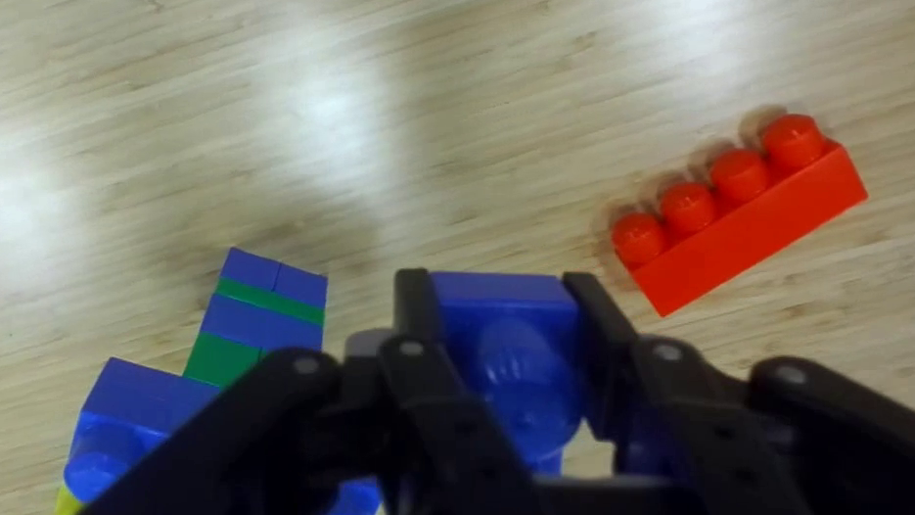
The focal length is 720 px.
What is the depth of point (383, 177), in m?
0.419
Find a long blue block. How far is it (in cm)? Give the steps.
Position in the image: (243, 323)
Edges: (206, 311), (321, 347)
Size in the image = sqrt((321 - 206)^2 + (347 - 311)^2) = 121 px
True size ≈ 6.2 cm
Depth = focal length * true size / size in the image = 720 * 6.2 / 121 = 36.9 cm
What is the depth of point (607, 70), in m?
0.395
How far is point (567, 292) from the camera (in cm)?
15.8
